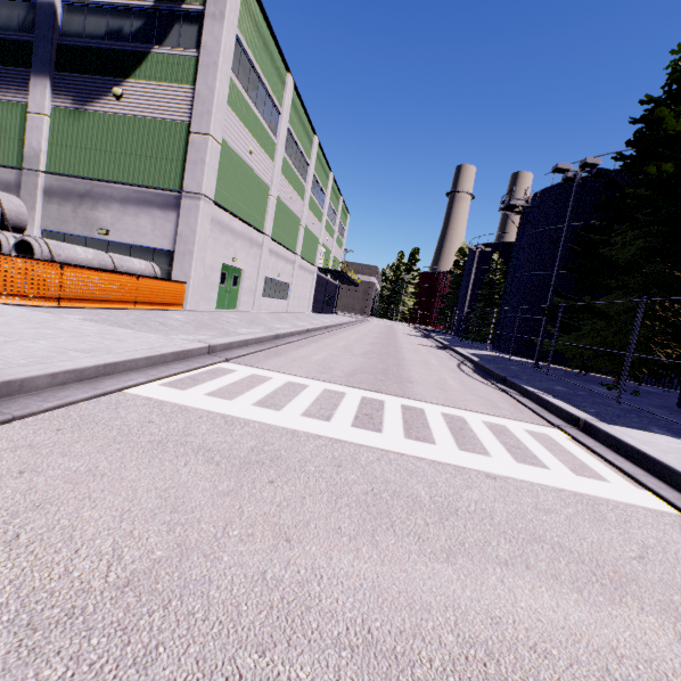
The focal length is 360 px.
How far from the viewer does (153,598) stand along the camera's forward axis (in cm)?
176

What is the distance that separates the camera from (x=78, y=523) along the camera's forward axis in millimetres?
2177

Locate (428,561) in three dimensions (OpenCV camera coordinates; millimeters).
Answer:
(577, 1452, 2382)

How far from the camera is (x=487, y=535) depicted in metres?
2.81

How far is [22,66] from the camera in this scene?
54.9 ft

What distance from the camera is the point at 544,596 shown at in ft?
7.38

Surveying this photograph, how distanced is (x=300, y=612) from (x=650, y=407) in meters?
13.5

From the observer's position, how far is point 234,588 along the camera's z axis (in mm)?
1904

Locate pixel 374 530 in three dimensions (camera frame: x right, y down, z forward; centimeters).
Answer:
(24, 137, 262)

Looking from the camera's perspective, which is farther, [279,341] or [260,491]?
[279,341]

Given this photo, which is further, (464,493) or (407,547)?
(464,493)

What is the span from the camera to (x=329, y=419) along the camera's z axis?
495cm

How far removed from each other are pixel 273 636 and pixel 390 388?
6.17 meters

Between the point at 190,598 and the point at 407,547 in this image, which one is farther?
the point at 407,547

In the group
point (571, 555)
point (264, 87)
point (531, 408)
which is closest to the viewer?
point (571, 555)

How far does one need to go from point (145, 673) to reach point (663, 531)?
4.28 meters

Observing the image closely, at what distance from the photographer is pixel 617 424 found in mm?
8144

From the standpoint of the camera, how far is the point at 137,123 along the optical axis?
53.0 feet

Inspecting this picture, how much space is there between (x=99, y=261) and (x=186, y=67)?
960 centimetres

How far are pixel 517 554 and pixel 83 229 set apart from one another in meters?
20.5

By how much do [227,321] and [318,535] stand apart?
1470 centimetres

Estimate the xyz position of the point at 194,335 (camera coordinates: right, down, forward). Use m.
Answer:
(-4.56, -0.15, 11.35)

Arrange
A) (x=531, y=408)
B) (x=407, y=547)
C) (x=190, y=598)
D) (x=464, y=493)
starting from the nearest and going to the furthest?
(x=190, y=598) < (x=407, y=547) < (x=464, y=493) < (x=531, y=408)
